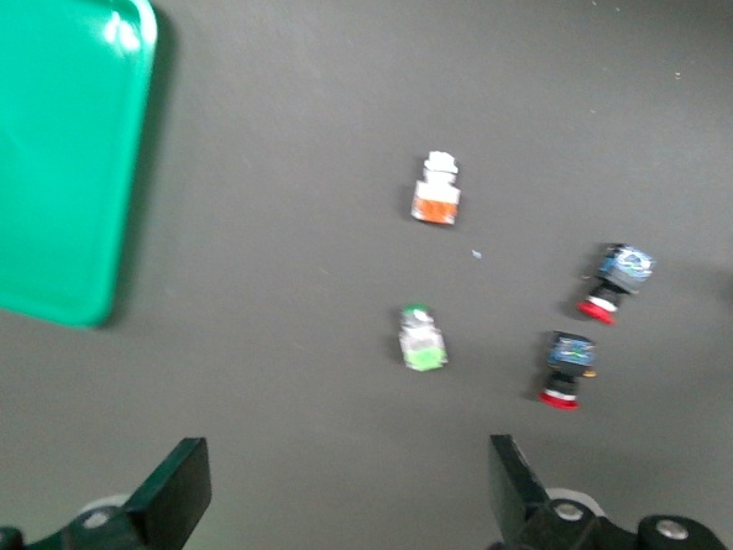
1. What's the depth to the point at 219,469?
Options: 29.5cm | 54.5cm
54.5cm
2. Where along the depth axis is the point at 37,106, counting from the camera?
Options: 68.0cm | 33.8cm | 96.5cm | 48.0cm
48.0cm
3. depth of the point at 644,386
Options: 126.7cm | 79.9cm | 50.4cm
50.4cm
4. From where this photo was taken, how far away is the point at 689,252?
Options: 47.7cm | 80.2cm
47.7cm
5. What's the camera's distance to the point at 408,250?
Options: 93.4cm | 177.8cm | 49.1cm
49.1cm
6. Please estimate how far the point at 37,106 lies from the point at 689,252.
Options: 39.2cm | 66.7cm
66.7cm
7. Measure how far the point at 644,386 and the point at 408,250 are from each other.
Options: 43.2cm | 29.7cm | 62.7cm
29.7cm
